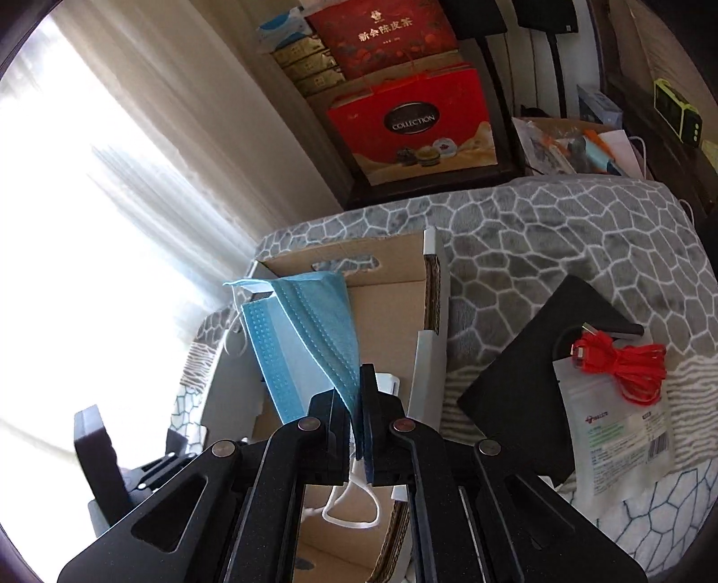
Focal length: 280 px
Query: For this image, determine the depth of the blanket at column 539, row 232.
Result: 0.206 m
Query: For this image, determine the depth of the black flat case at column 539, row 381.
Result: 0.152 m
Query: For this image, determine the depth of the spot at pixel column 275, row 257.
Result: 0.259 m
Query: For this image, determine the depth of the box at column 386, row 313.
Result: 0.238 m
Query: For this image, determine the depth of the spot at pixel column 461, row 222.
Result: 0.252 m
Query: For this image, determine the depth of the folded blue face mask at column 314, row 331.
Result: 0.107 m
